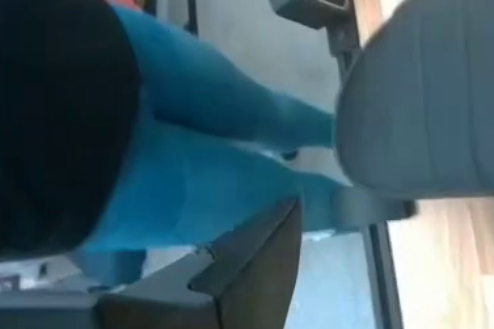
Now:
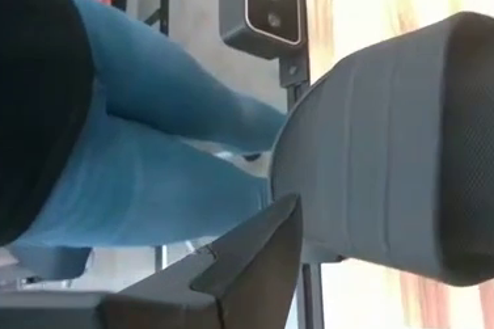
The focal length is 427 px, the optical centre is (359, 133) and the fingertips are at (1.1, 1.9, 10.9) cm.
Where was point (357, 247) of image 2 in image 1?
[445, 187]
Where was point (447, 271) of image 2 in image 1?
out of view
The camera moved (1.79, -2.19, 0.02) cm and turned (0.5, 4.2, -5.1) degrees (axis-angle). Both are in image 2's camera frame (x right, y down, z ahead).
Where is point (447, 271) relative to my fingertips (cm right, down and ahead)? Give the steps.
Match in image 1: out of view, so can't triangulate
Depth by eye ≈ 13.4 cm
Right of the camera = (x − centre x) × depth ÷ focal length = (447 − 359) × 13.4 ÷ 427 = 2.8 cm
Down from the camera = (y − centre y) × depth ÷ focal length = (271 − 133) × 13.4 ÷ 427 = 4.3 cm
Offset = (right, down, depth) − fingertips = (2.8, 4.3, 13.4) − (1.1, 1.9, 10.9) = (1.7, 2.4, 2.5) cm
Is that point where the fingertips would close? no
